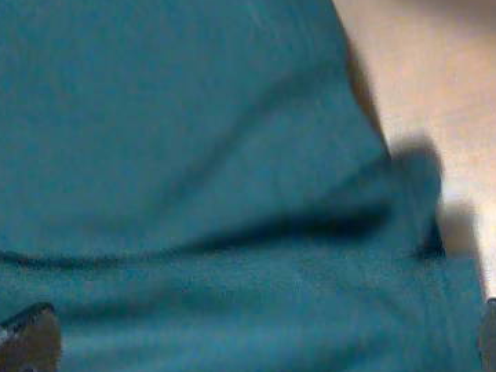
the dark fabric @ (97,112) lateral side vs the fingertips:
left
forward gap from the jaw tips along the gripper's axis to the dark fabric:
7.3 inches
